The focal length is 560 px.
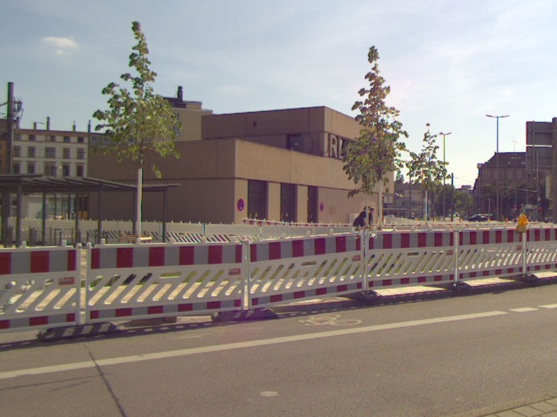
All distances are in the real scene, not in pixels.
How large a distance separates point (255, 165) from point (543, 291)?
18.7m

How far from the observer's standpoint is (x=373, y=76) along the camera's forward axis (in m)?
15.4

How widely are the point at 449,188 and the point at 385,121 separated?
2522 inches

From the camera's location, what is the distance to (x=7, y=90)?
26.8 metres

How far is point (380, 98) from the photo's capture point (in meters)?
15.8

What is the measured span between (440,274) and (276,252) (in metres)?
3.50

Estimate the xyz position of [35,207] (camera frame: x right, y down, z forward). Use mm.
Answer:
(-11008, -53, 27009)

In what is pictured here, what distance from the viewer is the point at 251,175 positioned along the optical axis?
27.3 m

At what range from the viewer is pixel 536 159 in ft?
89.3

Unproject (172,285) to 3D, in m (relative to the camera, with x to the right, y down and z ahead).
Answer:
(-1.99, 1.40, 11.00)

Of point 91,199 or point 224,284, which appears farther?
point 91,199

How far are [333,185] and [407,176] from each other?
22.8 ft

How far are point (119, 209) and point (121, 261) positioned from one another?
72.4 ft

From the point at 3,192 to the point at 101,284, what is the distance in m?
17.6

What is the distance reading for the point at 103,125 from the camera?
13.8 m

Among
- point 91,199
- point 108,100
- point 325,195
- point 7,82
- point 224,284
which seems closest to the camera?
point 224,284

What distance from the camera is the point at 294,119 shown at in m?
34.1

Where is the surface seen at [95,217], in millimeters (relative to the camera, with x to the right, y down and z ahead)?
(-7654, 352, 24676)

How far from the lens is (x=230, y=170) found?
83.6ft

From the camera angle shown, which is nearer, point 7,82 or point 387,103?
point 387,103

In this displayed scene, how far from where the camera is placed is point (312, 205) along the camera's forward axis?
32.8 m

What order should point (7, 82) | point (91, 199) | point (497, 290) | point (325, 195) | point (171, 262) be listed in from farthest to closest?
point (325, 195), point (91, 199), point (7, 82), point (497, 290), point (171, 262)

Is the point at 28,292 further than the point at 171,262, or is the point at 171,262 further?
the point at 28,292
